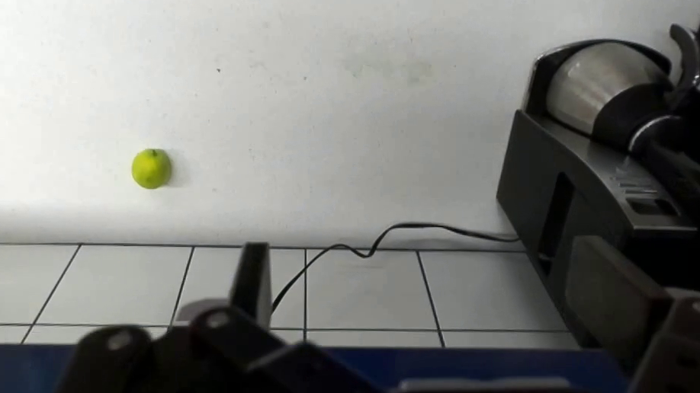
- how far the spot at pixel (123,210) from the spot at pixel (396,86)
In cm, please. Just the number.
= 50.8
- Looking at this photo, what's the depth of the spot at pixel (357,238) (cm)? Just the number.
= 100.2
- Is the spot at pixel (396,86) nearer than 62 cm to the camera or not? (yes/no)
= no
